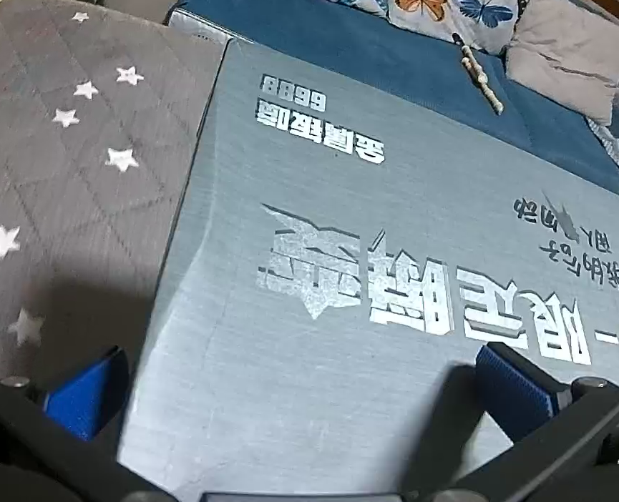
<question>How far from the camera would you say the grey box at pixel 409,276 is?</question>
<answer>approx. 15.5 centimetres</answer>
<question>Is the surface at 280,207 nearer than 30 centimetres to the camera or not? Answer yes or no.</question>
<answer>yes</answer>
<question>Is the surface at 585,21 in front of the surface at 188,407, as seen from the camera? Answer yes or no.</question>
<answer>no</answer>
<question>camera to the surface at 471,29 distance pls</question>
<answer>approx. 175.2 centimetres</answer>
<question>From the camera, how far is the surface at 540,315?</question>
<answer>approx. 16.8 centimetres</answer>
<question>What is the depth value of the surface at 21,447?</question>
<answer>approx. 7.2 centimetres</answer>
